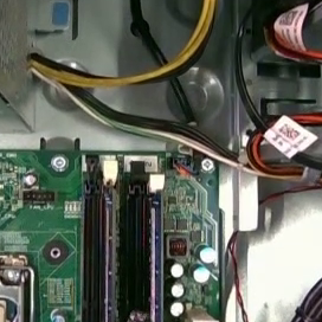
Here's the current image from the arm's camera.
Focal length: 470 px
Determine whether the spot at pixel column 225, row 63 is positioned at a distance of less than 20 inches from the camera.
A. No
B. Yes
B
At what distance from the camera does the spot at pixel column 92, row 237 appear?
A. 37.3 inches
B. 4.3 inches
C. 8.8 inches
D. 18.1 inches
C
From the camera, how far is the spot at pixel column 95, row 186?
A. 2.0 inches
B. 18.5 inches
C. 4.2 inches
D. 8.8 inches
D
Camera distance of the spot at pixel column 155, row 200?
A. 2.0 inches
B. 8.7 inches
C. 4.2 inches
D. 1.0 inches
B
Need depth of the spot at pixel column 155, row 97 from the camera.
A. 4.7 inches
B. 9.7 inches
B
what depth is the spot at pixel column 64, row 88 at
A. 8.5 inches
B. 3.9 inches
A
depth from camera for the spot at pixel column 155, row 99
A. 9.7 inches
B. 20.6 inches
A
